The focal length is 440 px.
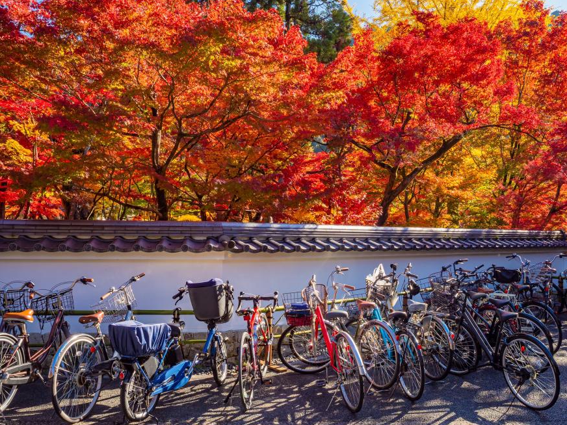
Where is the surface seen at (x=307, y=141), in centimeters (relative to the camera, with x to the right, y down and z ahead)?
(69, -199, 1234)

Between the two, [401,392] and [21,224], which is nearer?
[401,392]

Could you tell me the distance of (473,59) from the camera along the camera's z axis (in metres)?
11.8

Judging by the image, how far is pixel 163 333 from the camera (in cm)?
489

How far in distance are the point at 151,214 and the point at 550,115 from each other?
14356 mm

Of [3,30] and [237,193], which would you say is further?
[237,193]

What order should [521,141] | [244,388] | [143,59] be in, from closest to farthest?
[244,388], [143,59], [521,141]

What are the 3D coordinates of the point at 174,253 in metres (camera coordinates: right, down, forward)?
(-1.69, 0.63, 6.96)

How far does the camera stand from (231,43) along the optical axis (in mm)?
7769

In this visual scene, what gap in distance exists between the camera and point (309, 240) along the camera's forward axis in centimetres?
804

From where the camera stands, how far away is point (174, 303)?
23.4ft

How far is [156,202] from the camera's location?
1240 centimetres

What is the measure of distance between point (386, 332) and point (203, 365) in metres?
2.87

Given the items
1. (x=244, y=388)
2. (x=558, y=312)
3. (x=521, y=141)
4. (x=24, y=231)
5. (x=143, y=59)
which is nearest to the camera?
(x=244, y=388)

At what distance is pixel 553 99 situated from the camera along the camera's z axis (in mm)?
15086

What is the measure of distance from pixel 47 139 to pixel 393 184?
9.92m

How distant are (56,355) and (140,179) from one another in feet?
24.9

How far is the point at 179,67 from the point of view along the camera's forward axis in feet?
26.1

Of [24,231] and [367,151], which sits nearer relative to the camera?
[24,231]

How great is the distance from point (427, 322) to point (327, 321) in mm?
1348

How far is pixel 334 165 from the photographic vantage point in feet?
40.8

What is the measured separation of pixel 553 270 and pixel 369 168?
562 centimetres

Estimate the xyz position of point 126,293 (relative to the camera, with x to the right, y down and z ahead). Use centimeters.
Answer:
(-199, 103, 571)
